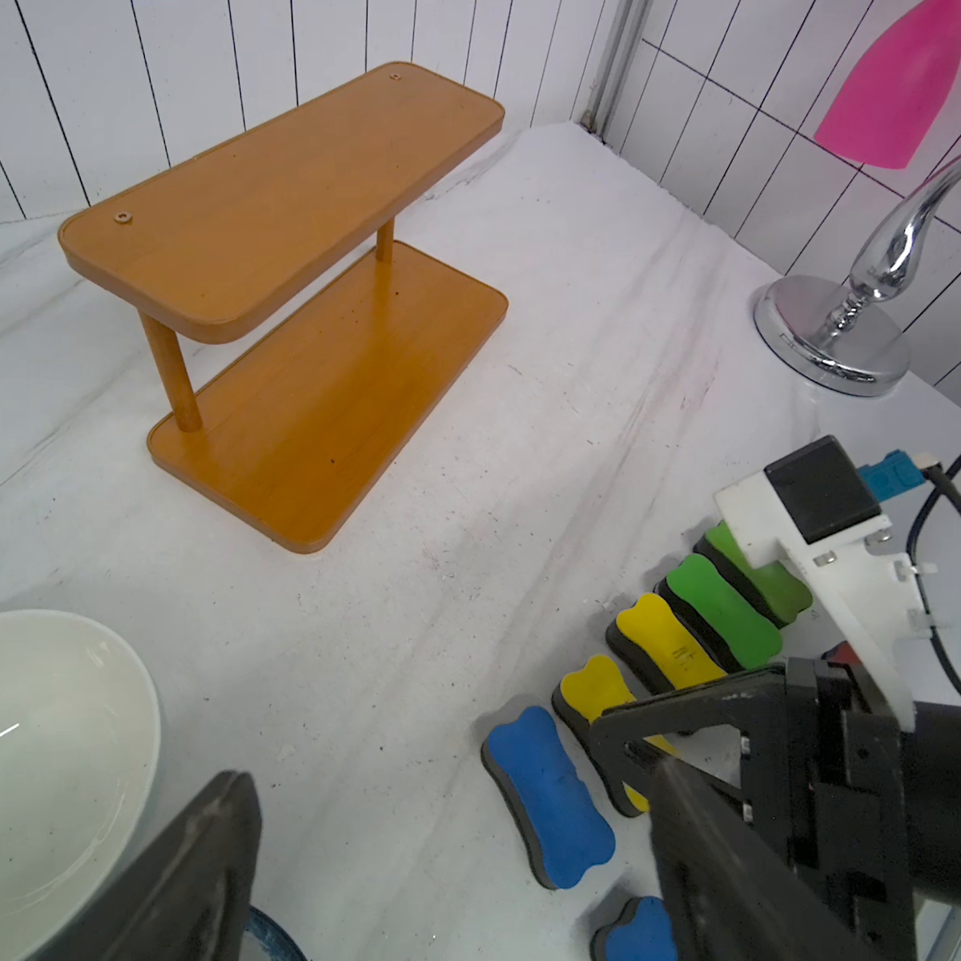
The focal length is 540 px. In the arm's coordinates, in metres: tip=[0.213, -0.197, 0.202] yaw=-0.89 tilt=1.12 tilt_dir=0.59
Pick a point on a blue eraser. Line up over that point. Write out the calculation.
Blue eraser: at (547, 794)
Where the gripper would land: (362, 867)
Offset right in the image ≈ 0.084 m
Offset up in the image ≈ 0.027 m
Image right, in the arm's axes = (cos(yaw), sin(yaw)) = (cos(-0.89), sin(-0.89)) = (0.629, -0.777)
Image up, in the arm's axes = (-sin(yaw), cos(yaw)) = (0.777, 0.629)
Move = offset right · image right + offset up · image up = 0.084 · (0.629, -0.777) + 0.027 · (0.777, 0.629) = (0.074, -0.048) m
Goal = tip + move = (0.213, -0.197) + (0.074, -0.048) = (0.287, -0.245) m
Distance to move = √(0.074² + (-0.048)²) = 0.088 m
Already lined up (within 0.02 m)? 0.088 ≥ 0.02, so no
